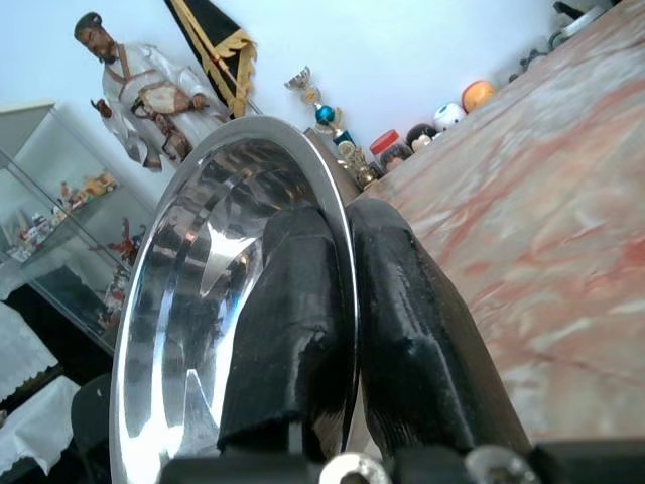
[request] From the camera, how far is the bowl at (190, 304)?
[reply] It's roughly 18.8 centimetres from the lens.
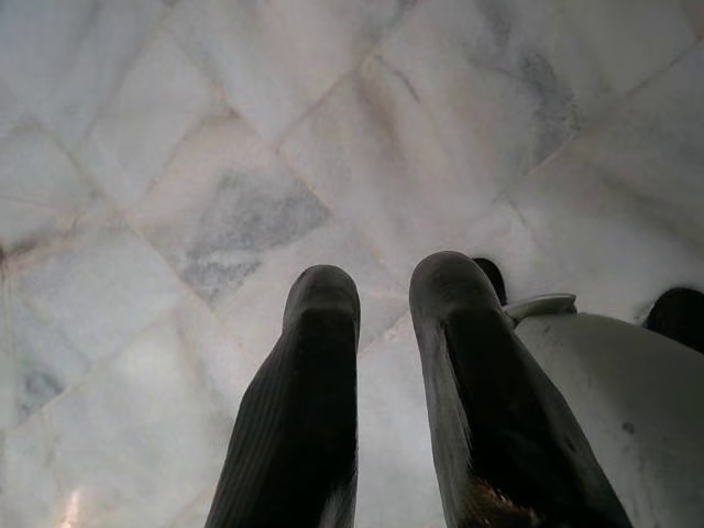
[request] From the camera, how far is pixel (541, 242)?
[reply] It's roughly 61.1 centimetres from the lens.
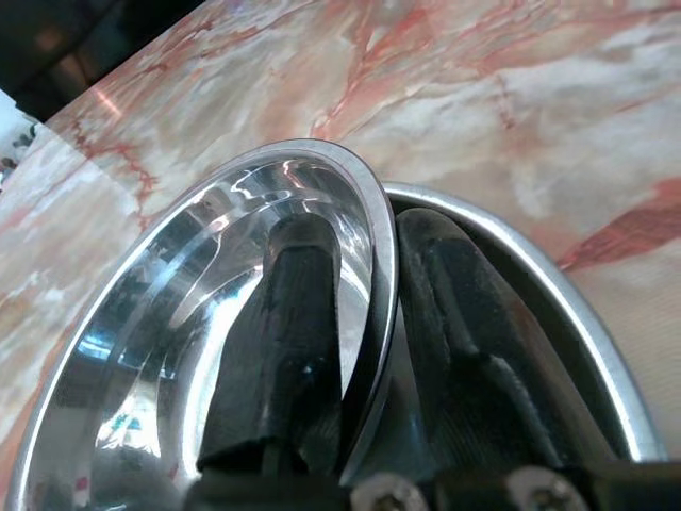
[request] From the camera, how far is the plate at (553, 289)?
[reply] It's roughly 10.8 centimetres from the lens.
